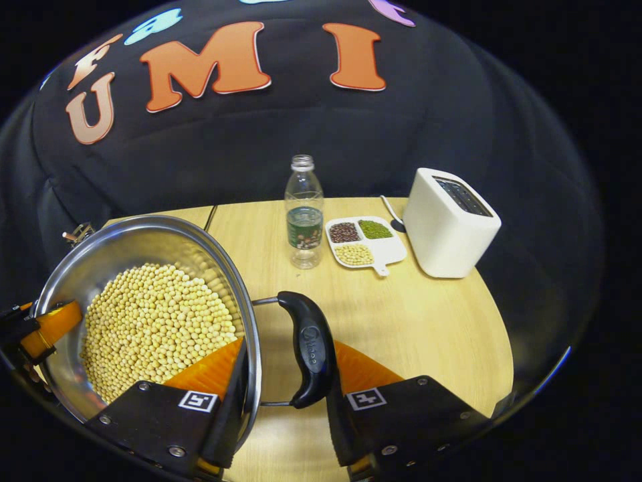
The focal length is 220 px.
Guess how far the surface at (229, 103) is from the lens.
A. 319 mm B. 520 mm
A
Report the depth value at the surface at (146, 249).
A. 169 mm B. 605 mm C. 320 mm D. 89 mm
A
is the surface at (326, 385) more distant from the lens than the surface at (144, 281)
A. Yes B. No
B
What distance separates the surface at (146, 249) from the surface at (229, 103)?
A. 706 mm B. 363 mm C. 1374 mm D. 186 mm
B
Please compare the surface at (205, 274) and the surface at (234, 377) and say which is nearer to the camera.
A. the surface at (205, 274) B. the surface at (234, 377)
B
